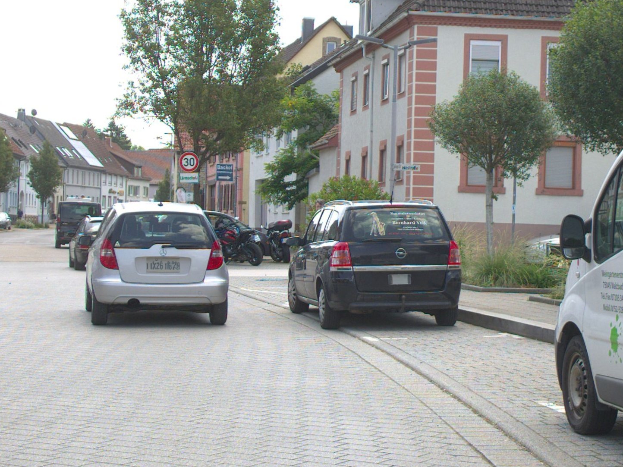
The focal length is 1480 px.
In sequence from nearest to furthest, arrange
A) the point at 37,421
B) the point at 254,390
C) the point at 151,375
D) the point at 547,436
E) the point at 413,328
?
1. the point at 547,436
2. the point at 37,421
3. the point at 254,390
4. the point at 151,375
5. the point at 413,328

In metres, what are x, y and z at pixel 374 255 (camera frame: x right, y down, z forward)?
(0.76, 0.26, 17.91)

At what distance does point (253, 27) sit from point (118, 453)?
36.7 metres

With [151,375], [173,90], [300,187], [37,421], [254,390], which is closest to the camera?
[37,421]

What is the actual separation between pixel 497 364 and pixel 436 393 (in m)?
2.18

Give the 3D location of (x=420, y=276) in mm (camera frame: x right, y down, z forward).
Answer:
(1321, 516, 17929)

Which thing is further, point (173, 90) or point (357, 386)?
point (173, 90)

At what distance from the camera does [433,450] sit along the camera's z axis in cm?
939

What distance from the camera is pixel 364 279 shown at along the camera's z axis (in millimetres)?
17856

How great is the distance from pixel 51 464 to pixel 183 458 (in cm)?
80

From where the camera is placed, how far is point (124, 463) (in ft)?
28.9

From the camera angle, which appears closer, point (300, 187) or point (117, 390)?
point (117, 390)

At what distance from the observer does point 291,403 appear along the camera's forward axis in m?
11.5

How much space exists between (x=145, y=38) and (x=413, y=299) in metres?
27.5

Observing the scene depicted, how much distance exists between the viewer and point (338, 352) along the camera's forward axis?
1575cm

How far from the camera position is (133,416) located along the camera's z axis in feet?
35.6

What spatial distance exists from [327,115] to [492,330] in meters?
44.8

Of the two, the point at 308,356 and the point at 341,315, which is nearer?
the point at 308,356

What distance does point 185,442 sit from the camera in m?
9.64

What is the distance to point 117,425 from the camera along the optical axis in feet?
34.2

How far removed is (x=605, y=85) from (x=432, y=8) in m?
23.2

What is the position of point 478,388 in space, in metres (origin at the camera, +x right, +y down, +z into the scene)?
(1.40, 1.30, 12.41)

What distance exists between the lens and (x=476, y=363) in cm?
1425
